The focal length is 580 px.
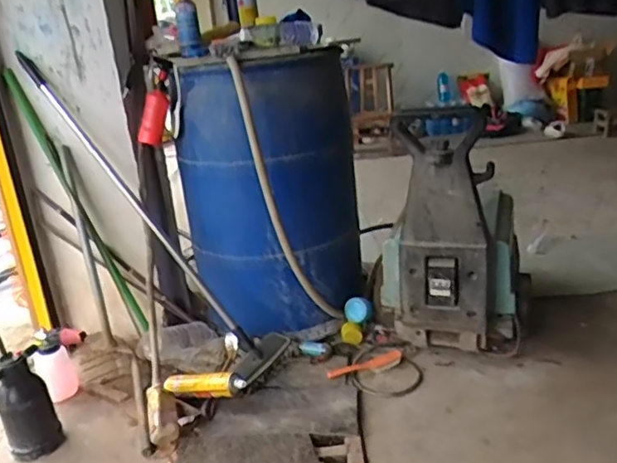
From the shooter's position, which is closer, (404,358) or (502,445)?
(502,445)

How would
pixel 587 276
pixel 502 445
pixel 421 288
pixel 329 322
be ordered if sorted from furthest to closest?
1. pixel 587 276
2. pixel 329 322
3. pixel 421 288
4. pixel 502 445

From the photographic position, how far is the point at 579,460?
1326mm

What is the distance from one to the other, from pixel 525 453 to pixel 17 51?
172.4 centimetres

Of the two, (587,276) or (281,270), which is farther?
(587,276)

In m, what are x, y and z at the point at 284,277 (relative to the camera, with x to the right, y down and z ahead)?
(-0.076, 0.143, 1.807)

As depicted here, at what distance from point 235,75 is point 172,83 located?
0.862ft

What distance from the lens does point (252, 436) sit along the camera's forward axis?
150.4cm

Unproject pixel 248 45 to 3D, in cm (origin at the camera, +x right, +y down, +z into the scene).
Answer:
(-17.5, -54.3, 169.6)

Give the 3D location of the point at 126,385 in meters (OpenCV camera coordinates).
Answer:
(-0.551, 0.466, 1.764)

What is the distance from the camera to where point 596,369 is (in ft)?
5.247

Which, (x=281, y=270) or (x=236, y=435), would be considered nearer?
(x=236, y=435)

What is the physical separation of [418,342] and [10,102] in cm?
142.2

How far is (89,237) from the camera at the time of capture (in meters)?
1.838

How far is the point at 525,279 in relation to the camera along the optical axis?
6.011ft

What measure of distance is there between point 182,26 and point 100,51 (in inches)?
9.79

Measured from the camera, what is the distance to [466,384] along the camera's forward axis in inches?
64.84

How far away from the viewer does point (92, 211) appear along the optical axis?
1888mm

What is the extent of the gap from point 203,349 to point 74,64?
93.9 centimetres

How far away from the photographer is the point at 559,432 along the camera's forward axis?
4.587 feet

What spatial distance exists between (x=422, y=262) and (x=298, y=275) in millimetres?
372

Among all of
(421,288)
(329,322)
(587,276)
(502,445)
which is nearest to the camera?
(502,445)

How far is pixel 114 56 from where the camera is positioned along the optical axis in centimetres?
170.0
